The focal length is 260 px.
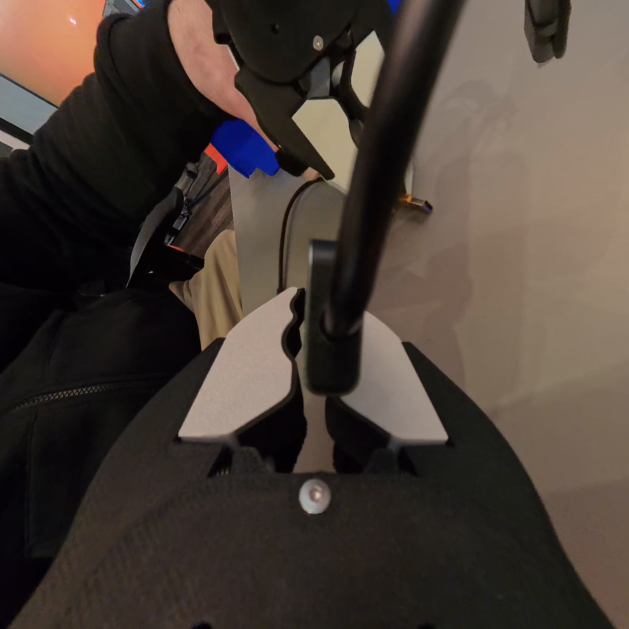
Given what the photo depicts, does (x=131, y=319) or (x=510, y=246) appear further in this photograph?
(x=131, y=319)

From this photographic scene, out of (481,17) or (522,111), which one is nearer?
(522,111)

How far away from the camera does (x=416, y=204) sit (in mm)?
182

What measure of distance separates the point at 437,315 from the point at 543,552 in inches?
5.06

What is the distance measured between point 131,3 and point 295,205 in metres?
1.627

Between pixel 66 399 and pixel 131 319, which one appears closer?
pixel 66 399

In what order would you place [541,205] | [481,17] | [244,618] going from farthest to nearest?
[481,17] > [541,205] > [244,618]

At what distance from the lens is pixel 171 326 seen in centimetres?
36.0

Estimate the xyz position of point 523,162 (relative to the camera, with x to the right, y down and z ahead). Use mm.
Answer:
(120, -87, 152)

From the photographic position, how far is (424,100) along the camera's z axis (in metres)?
0.041

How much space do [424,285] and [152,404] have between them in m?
0.161

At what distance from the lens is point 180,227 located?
130.18 inches

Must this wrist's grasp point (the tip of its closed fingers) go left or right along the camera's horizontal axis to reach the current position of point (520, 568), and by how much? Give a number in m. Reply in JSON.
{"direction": "right", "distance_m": 0.032}

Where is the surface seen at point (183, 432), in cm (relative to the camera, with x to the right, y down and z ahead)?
(-3.1, 2.8, 6.4)

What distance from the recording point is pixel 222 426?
0.065 meters

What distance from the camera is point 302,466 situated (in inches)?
8.01

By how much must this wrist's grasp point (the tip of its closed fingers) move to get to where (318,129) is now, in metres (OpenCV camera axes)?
(0.002, -0.099, 0.012)

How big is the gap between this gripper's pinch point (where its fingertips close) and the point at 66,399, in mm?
266

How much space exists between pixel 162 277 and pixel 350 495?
603 millimetres

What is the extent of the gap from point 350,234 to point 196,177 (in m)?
4.076

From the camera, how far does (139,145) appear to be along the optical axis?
9.61 inches

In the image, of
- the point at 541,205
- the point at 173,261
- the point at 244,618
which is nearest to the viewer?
the point at 244,618

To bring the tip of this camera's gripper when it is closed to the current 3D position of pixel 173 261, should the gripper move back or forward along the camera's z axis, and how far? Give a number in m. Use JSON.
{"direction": "forward", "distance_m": 0.407}

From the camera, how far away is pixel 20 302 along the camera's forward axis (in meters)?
0.281

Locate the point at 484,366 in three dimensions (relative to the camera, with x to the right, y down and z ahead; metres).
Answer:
(0.089, 0.027, 0.139)

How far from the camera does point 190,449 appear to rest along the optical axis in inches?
2.37
